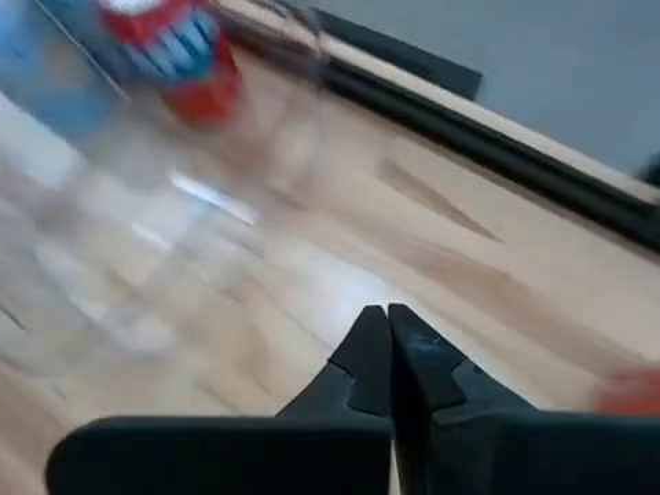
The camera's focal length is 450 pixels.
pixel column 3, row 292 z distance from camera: 34.9 cm.
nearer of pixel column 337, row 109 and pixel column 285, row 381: Pixel column 285, row 381.
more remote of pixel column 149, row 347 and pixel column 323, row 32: Pixel column 323, row 32.
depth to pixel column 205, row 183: 35.8 cm.
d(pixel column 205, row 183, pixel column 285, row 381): 16.8 cm.
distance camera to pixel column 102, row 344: 32.6 cm.
